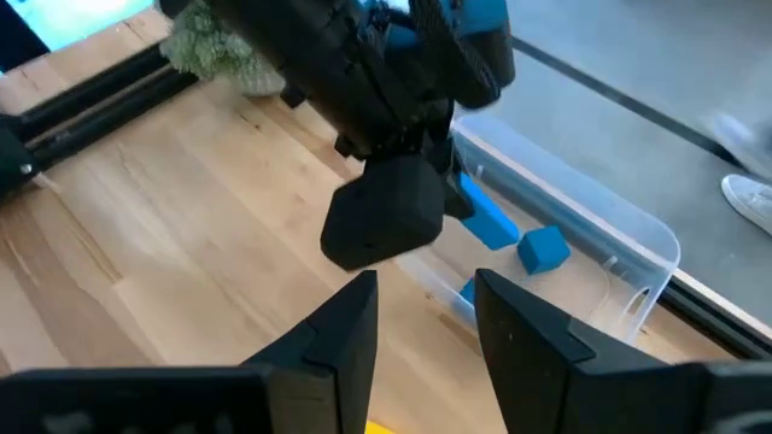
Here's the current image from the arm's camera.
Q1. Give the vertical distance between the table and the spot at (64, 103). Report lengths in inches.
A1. It's 0.6 inches up.

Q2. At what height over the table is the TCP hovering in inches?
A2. I'd estimate 9.0 inches.

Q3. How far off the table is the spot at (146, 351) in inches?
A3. It's 0.0 inches up.

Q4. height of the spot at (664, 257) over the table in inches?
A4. Its height is 0.7 inches.

